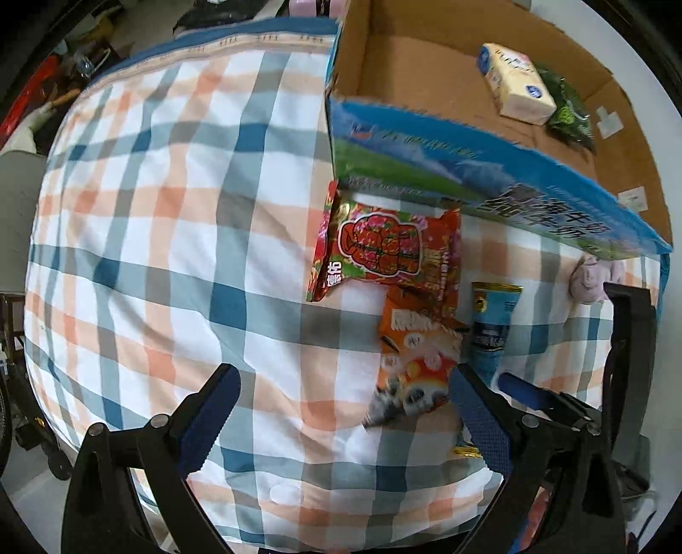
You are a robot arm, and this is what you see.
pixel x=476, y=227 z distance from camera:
0.224 m
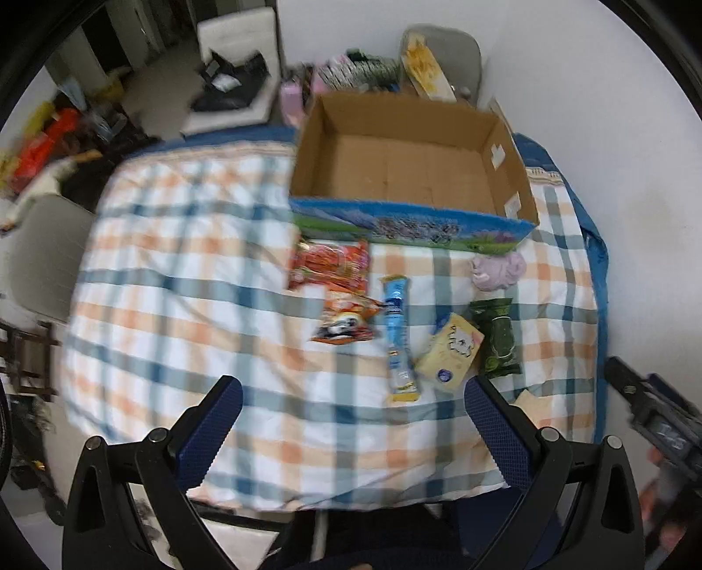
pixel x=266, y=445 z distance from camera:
0.328 m
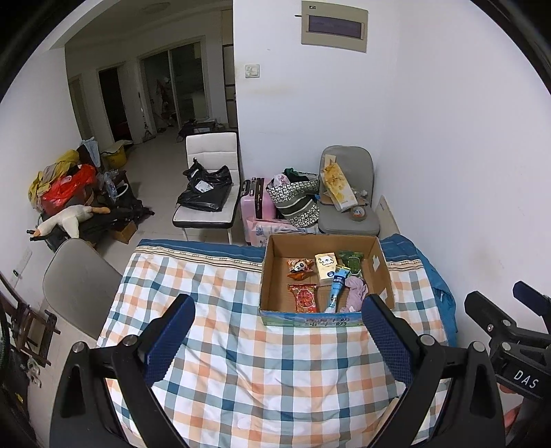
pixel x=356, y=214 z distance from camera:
1.288 m
